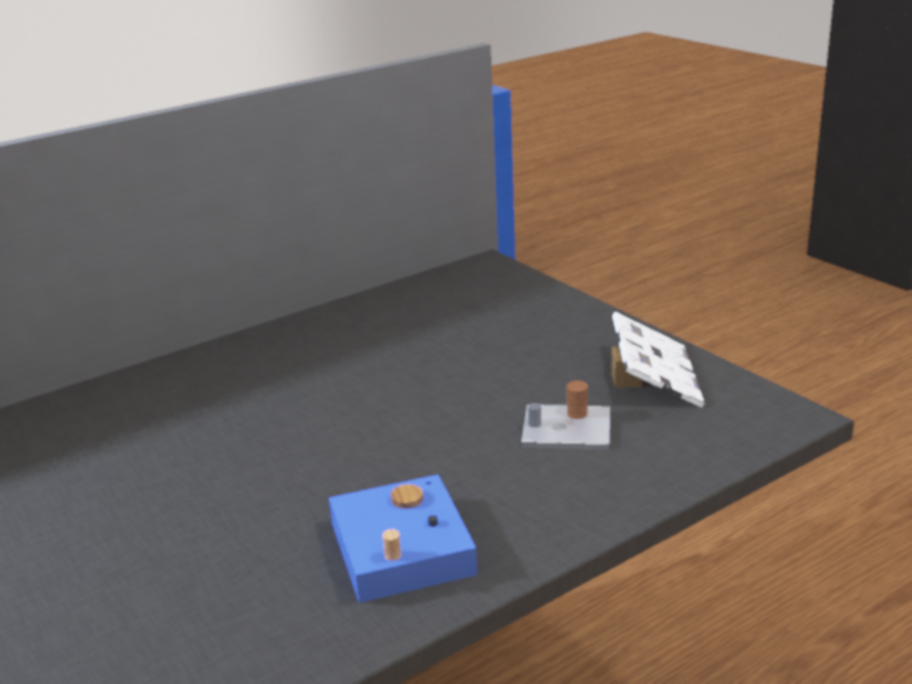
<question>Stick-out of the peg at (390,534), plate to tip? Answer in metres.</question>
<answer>0.026m</answer>
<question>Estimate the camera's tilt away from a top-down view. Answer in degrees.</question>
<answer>63°</answer>
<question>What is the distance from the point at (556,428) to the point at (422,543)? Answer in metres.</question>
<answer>0.303m</answer>
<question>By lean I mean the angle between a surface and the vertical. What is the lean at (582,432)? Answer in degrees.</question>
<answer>90°</answer>
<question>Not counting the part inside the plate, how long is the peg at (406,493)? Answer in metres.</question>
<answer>0.008m</answer>
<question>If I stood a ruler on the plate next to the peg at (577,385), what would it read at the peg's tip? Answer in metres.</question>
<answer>0.040m</answer>
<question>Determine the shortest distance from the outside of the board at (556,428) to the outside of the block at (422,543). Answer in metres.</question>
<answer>0.141m</answer>
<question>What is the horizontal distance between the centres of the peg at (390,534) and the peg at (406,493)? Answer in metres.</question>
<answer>0.095m</answer>
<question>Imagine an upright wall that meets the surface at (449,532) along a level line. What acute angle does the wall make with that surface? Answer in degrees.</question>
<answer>90°</answer>
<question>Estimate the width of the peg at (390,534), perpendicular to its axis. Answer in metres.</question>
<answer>0.017m</answer>
